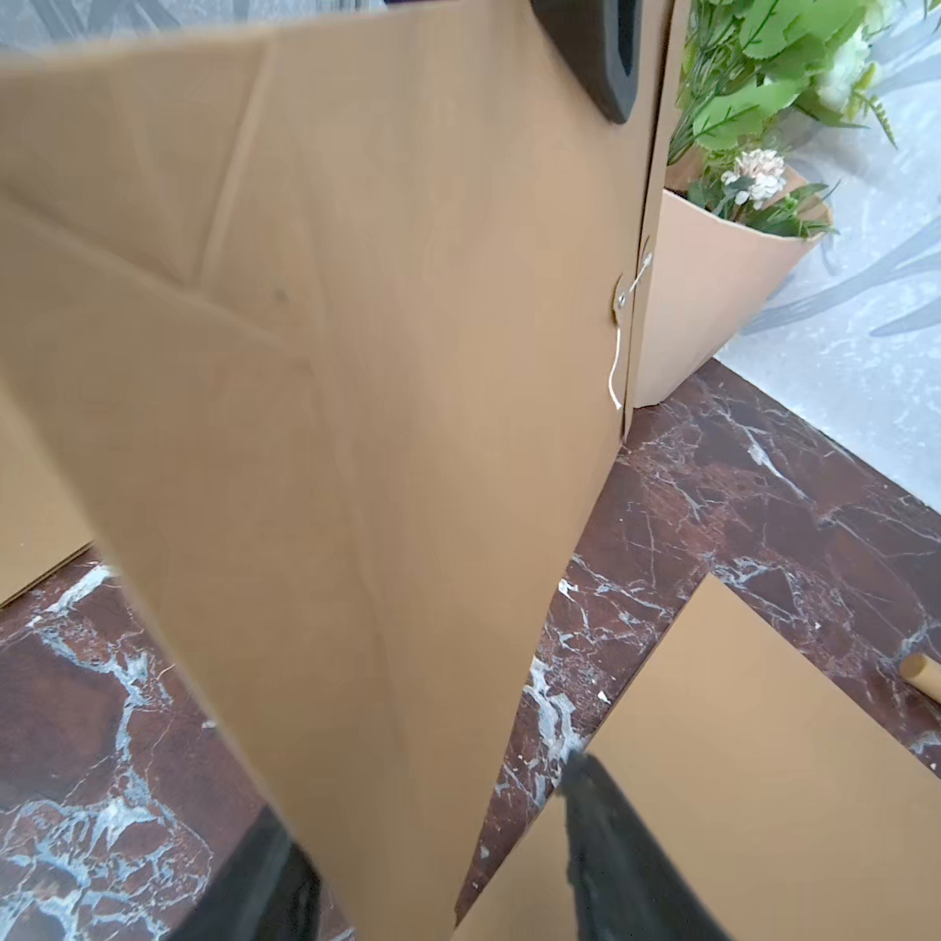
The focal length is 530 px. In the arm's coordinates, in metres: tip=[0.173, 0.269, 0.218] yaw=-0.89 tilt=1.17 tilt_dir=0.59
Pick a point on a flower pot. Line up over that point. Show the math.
Flower pot: pixel (718, 263)
Where the gripper would land: (356, 884)
Gap right in the image ≈ 0.206 m
Gap up in the image ≈ 0.324 m
Image right, in the arm's axes = (cos(yaw), sin(yaw)) = (cos(-0.89), sin(-0.89)) = (0.629, -0.777)
Image up, in the arm's axes = (-sin(yaw), cos(yaw)) = (0.777, 0.629)
Move = gap right * image right + gap up * image up = 0.206 * (0.629, -0.777) + 0.324 * (0.777, 0.629) = (0.381, 0.044) m
New position = tip + move = (0.173, 0.269) + (0.381, 0.044) = (0.554, 0.313) m
Length of the move = sqrt(0.381^2 + 0.044^2) = 0.384 m
Already lined up (within 0.02 m)? 0.384 >= 0.02, so no
